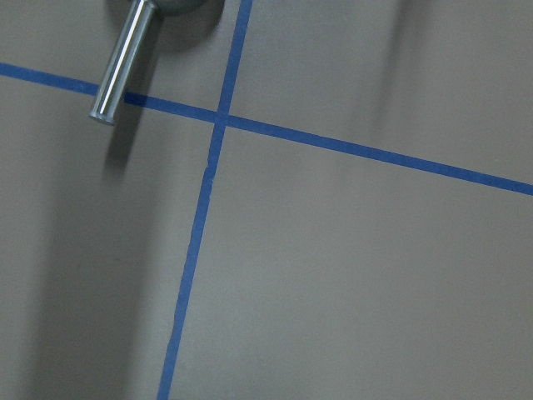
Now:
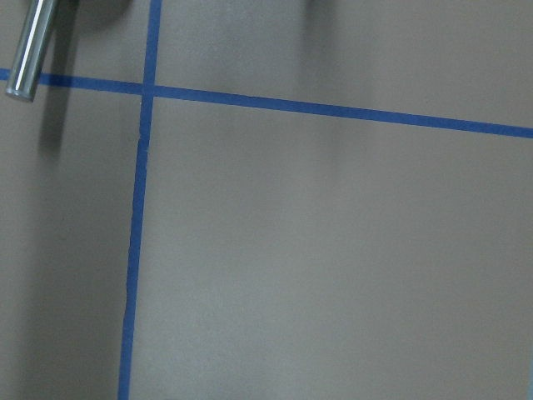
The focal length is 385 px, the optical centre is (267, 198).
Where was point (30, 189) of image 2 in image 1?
[91, 205]
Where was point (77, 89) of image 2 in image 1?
[150, 109]
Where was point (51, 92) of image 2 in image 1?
[124, 109]
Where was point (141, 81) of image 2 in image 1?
[215, 109]
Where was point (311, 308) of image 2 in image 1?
[354, 355]
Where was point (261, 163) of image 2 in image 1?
[324, 205]
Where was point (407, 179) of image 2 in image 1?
[466, 237]
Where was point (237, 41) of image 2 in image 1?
[316, 79]
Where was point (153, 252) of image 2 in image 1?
[205, 282]
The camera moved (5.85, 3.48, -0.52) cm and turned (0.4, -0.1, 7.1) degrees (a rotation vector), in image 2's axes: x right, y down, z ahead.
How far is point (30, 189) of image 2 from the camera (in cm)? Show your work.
Same point in image 1: (91, 205)
Lens distortion: small
Without the rotation = (91, 205) rotated by (-0.4, 0.1, -7.1) degrees = (94, 229)
Parallax in x = 94 - 30 = 64 px
Pixels from centre = 94 - 267 = -173 px
Depth = (focal length · move right - pixels from centre · move ahead) / parallax = (385 · 5.85 - (-173) · (-0.52)) / 64 = (2252.25 - 89.96) / 64 = 2162.29 / 64 = 33.8 cm
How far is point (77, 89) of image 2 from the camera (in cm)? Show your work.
Same point in image 1: (150, 109)
Lens distortion: small
Without the rotation = (150, 109) rotated by (-0.4, 0.1, -7.1) degrees = (141, 127)
Parallax in x = 141 - 77 = 64 px
Pixels from centre = 141 - 267 = -126 px
Depth = (focal length · move right - pixels from centre · move ahead) / parallax = (385 · 5.85 - (-126) · (-0.52)) / 64 = (2252.25 - 65.52) / 64 = 2186.73 / 64 = 34.2 cm
